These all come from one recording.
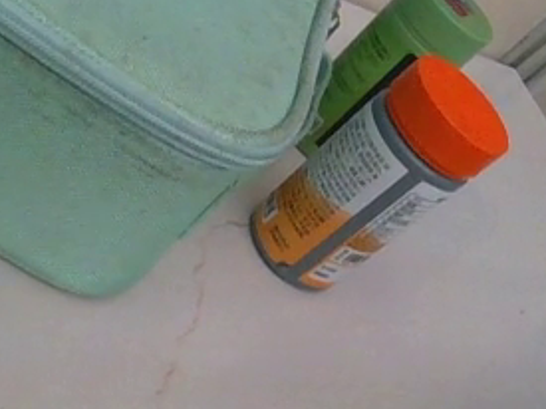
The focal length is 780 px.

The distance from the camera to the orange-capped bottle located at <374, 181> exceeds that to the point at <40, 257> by 0.06 m.
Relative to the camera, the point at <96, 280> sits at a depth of 0.28 m.
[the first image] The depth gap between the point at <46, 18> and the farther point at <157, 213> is 0.04 m.
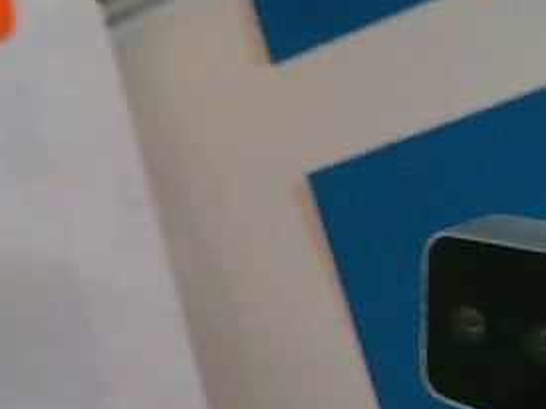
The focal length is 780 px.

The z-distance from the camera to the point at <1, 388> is 0.37 m.
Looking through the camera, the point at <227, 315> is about 0.71 m away.
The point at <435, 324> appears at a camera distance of 0.19 m.
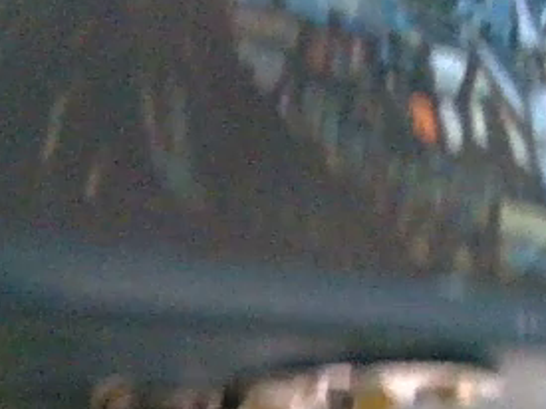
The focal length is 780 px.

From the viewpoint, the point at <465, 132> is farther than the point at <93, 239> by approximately 0.02 m.
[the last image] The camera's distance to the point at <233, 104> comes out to 0.05 m.
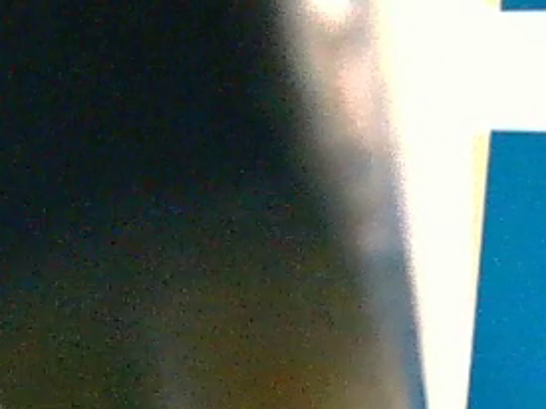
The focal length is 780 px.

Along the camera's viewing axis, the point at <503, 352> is 0.69 m out.
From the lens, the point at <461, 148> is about 0.74 m away.
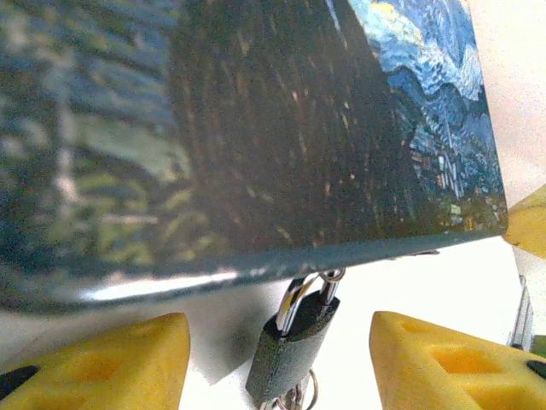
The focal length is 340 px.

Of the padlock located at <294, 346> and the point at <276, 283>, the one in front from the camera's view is the padlock located at <294, 346>.
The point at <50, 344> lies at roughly 0.08 m from the camera.
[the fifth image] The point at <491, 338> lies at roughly 0.38 m from the camera.
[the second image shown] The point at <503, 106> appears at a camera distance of 0.70 m.
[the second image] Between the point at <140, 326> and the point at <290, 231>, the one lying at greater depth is the point at <290, 231>.
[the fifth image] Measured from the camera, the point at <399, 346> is 0.07 m away.
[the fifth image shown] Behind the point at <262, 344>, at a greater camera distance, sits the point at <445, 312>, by 0.18 m.
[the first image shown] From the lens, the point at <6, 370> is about 0.24 m away.
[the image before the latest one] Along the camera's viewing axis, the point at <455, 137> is 0.74 m out.
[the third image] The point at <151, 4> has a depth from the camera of 0.04 m.
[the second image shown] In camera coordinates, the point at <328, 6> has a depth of 0.75 m.
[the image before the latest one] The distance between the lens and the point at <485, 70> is 0.75 m.
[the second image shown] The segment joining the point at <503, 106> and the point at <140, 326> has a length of 0.36 m.
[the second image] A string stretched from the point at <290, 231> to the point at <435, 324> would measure 0.53 m.
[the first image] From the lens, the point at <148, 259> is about 0.28 m away.
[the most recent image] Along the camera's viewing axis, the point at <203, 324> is 0.11 m out.
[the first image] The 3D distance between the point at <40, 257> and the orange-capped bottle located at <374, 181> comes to 0.14 m.
